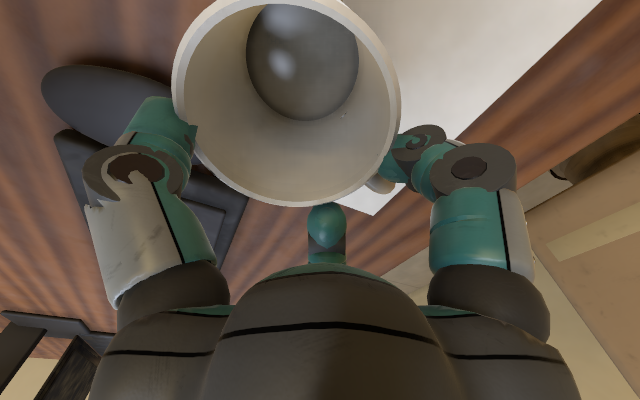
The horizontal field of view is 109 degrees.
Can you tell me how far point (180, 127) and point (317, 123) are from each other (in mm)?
109

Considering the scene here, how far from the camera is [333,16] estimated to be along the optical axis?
0.219 feet

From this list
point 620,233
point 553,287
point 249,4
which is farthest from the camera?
point 553,287

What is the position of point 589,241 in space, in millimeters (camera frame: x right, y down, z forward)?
(400, 62, 340)

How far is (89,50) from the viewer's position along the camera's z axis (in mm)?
182

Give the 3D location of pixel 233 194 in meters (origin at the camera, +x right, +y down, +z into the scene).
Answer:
(-0.102, -0.006, 0.271)

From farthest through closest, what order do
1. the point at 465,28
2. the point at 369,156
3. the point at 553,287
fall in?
the point at 553,287
the point at 465,28
the point at 369,156

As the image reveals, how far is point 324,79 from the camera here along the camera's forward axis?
0.530 feet

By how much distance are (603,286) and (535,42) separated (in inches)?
14.10

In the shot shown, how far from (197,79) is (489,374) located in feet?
0.397

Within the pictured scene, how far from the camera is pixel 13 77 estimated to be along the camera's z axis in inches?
7.75

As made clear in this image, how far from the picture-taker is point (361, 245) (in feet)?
1.261

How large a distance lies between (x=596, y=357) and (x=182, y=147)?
6.654ft

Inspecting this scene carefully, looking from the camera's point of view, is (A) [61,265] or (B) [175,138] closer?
(B) [175,138]

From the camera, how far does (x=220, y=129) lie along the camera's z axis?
0.116m

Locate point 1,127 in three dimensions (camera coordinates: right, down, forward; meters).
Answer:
(-0.321, -0.073, 0.231)

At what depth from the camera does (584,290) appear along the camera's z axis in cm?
32.9

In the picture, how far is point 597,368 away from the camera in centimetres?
117.4

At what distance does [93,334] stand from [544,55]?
1.251 m

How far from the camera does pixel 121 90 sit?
17.9 cm

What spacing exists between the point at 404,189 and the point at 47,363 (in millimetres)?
2861

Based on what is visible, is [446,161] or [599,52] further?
[599,52]
